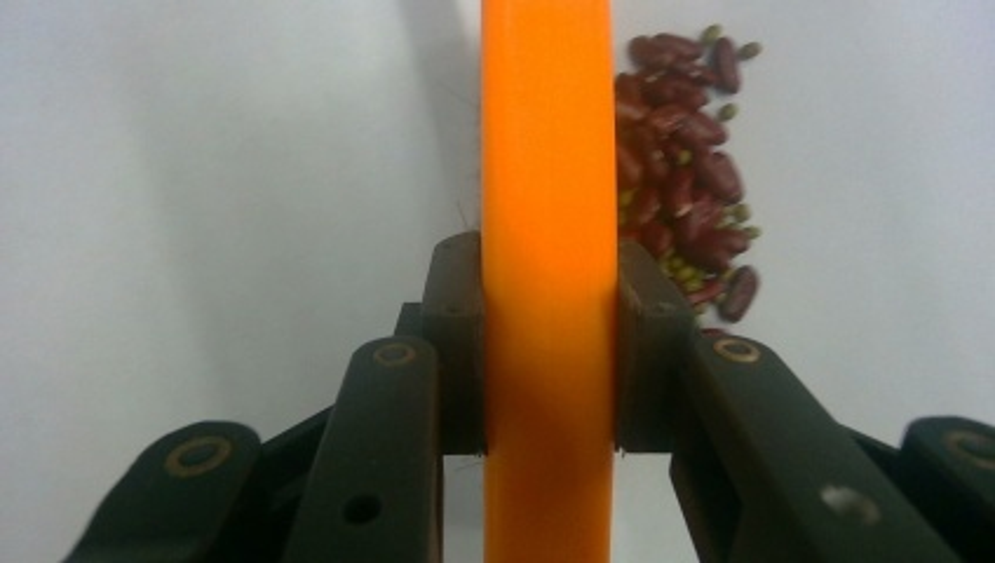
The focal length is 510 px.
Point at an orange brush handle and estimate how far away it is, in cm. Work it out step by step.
Location: (547, 134)
Opposite edges: (484, 281), (616, 281)
Size in pixels = 616 - 484 = 132 px
Actual size ~ 2.1 cm
Depth = focal length * actual size / size in pixels = 510 * 2.1 / 132 = 8.1 cm
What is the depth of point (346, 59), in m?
0.15
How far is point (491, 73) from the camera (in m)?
0.08
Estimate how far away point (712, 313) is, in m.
0.15
